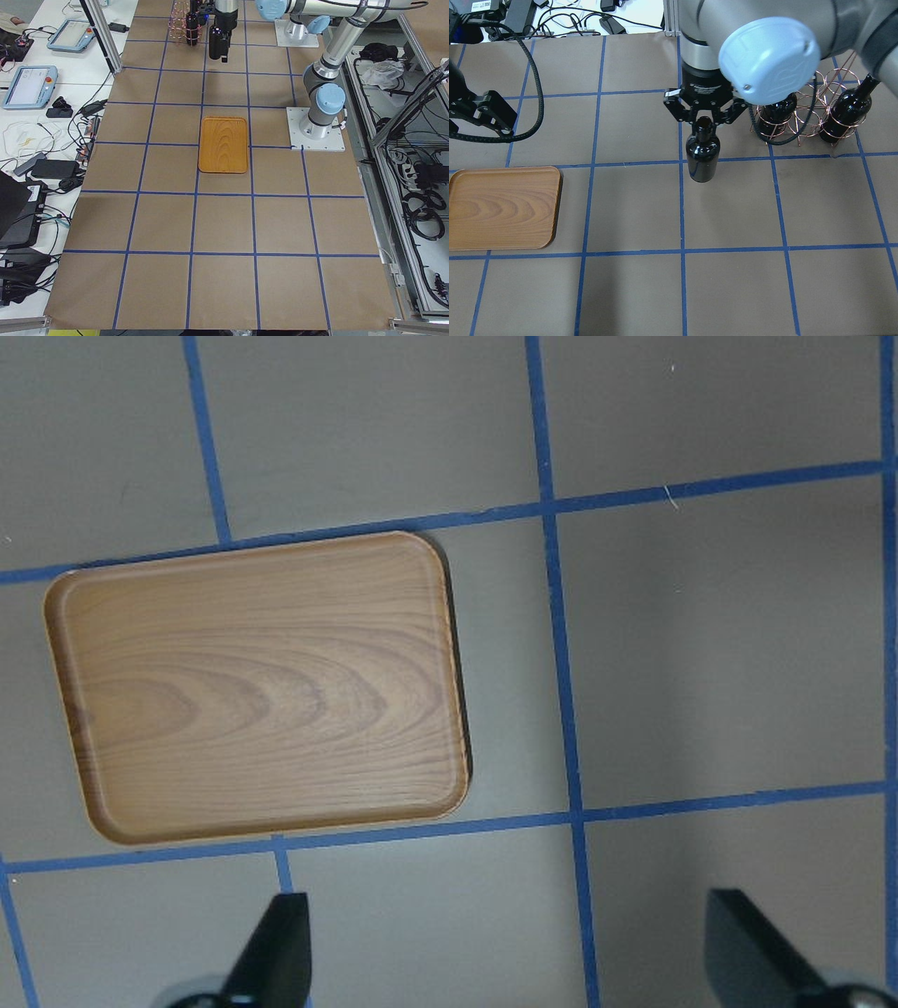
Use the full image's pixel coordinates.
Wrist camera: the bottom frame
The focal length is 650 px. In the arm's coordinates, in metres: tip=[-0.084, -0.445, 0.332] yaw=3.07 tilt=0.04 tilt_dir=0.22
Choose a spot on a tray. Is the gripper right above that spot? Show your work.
Tray: pixel (269, 688)
Where the gripper would land: (490, 692)
Offset right in the picture ≈ -0.172 m
Offset up in the picture ≈ 0.007 m
Picture right, in the arm's axes = (cos(yaw), sin(yaw)) = (cos(3.07), sin(3.07)) = (-0.997, 0.072)
Picture up, in the arm's axes = (-sin(yaw), cos(yaw)) = (-0.072, -0.997)
Move = offset right × picture right + offset up × picture up = -0.172 × (-0.997, 0.072) + 0.007 × (-0.072, -0.997) = (0.171, -0.019) m
New position = tip + move = (-0.084, -0.445) + (0.171, -0.019) = (0.087, -0.464) m
Distance to move = √(0.171² + (-0.019)²) = 0.172 m
Lined up (within 0.02 m)? 0.172 ≥ 0.02, so no
